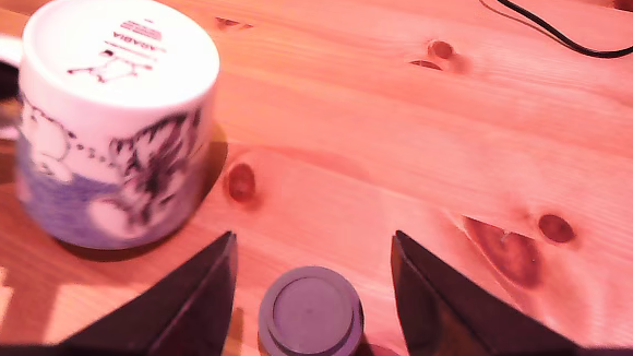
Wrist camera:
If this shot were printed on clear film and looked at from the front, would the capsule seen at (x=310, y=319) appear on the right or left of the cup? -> Right.
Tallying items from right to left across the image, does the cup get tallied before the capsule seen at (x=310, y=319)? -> No.
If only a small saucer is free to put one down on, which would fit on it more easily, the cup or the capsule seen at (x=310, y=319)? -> The capsule.
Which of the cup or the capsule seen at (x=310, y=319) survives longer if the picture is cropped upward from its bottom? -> The cup.
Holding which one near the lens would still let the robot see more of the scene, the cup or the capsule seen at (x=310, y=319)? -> The capsule.
